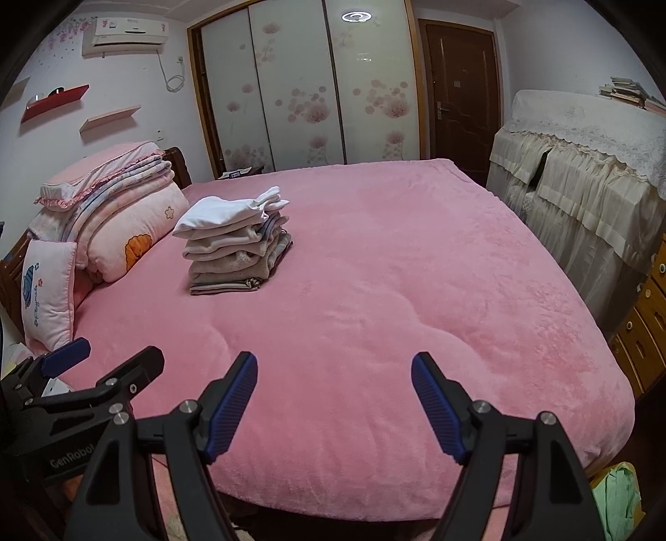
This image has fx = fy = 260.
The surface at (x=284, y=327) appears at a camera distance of 48.6 centimetres.
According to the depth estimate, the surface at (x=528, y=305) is 42.3 centimetres from the camera.
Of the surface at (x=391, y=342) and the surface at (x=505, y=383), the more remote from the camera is the surface at (x=391, y=342).
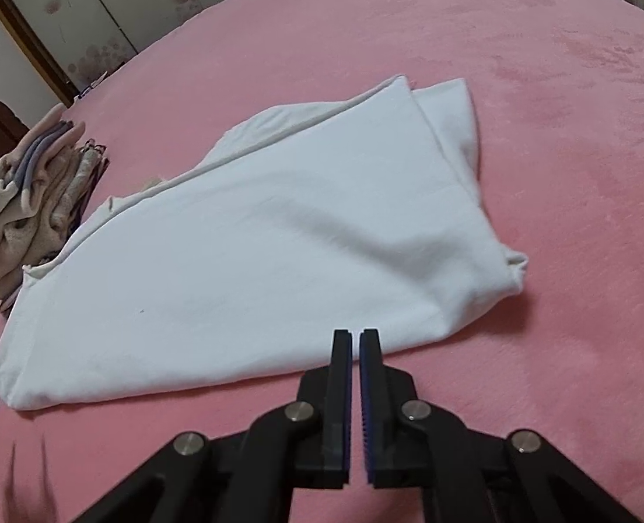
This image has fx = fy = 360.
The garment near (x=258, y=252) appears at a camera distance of 21.7 centimetres.
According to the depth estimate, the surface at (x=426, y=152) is 19.0 centimetres from the camera.
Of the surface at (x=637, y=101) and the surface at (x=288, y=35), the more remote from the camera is the surface at (x=288, y=35).
